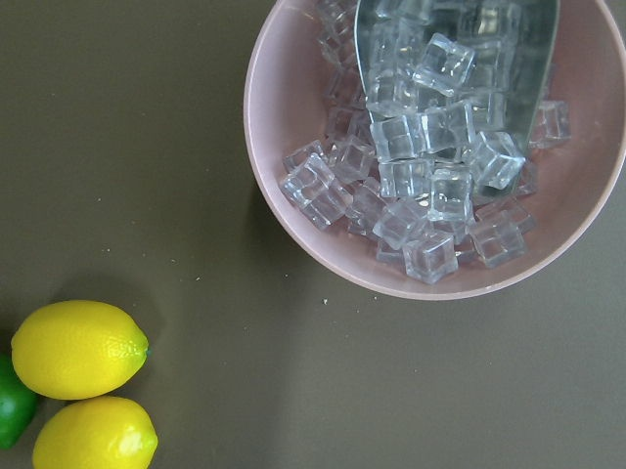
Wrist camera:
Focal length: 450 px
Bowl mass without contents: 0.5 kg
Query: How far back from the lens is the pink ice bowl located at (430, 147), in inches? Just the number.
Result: 9.8
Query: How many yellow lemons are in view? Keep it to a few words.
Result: Two lemons
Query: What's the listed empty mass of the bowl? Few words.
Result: 0.5 kg
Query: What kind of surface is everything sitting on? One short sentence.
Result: Everything is on a plain, dark grey-brown surface with a few small specks on it.
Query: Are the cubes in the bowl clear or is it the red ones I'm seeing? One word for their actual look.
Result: Clear
